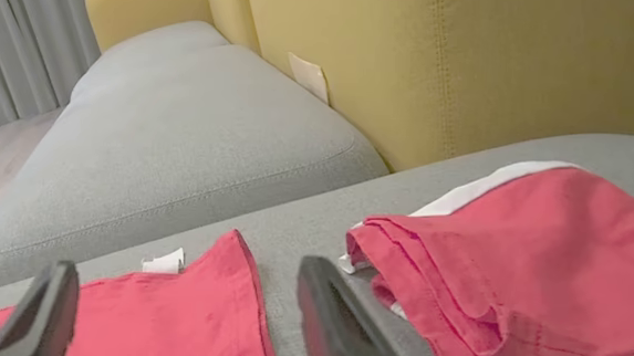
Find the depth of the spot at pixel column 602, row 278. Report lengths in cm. 26.3
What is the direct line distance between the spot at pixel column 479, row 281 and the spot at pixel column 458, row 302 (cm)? 1.7
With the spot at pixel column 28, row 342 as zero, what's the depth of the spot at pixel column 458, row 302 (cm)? 15.9
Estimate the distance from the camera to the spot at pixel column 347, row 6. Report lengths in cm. 76.8
